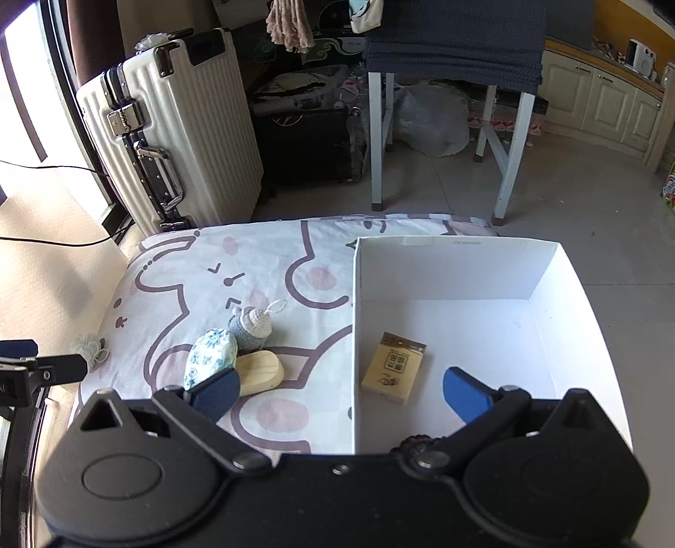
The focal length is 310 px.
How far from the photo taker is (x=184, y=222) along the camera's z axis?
0.587 meters

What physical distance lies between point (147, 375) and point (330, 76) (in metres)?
1.072

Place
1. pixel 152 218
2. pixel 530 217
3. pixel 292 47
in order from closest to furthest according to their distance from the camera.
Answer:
pixel 292 47 < pixel 152 218 < pixel 530 217

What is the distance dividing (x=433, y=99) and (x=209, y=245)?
890 millimetres

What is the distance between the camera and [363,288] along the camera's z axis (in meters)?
0.414

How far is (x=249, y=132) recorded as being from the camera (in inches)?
28.60

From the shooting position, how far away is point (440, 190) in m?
0.889

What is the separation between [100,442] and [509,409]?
10.2 centimetres

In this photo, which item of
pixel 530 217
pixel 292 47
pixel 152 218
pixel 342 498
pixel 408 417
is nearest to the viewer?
pixel 342 498

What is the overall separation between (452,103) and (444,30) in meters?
0.559

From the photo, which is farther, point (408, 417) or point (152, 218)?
point (152, 218)

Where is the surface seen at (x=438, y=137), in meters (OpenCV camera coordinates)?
(0.324, -0.531, 0.952)

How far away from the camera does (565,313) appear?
321 mm

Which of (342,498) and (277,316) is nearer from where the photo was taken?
(342,498)

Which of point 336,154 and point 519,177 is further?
point 519,177

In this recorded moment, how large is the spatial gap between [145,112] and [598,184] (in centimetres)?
149.1

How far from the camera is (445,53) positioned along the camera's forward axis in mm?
459

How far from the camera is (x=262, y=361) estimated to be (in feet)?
1.195

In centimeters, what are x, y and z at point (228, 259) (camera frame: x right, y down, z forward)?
(-19.7, -5.5, 50.8)

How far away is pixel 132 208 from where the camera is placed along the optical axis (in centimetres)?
55.5

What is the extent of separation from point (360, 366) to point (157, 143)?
50.6 centimetres

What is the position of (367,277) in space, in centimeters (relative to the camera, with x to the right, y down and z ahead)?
(3.0, -1.9, 39.5)

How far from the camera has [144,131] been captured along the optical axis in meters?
0.419
